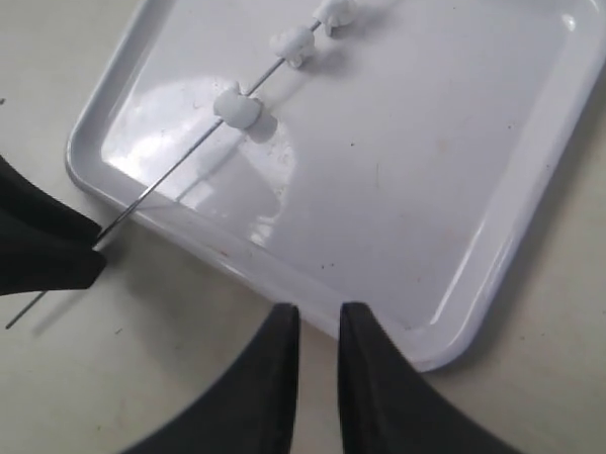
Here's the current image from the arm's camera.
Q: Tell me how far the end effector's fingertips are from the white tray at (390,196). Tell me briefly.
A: The Euclidean distance from the gripper fingertips to the white tray at (390,196) is 130 mm.
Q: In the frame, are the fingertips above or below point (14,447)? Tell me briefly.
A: In the frame, the fingertips are above point (14,447).
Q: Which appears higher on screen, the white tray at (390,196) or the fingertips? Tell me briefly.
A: The white tray at (390,196) is higher in the photo.
